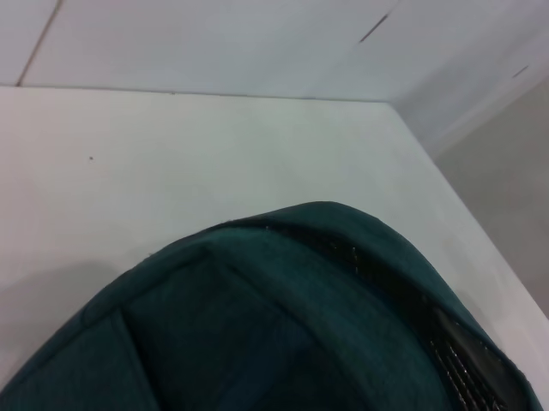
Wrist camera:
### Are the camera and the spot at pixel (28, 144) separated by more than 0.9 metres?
No

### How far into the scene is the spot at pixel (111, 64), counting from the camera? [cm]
Its depth is about 42.3 centimetres.

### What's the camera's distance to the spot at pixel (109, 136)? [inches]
Maybe 16.7 inches.

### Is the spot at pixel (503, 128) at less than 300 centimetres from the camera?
Yes

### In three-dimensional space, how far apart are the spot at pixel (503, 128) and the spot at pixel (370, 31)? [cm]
The distance is about 100.6 centimetres.

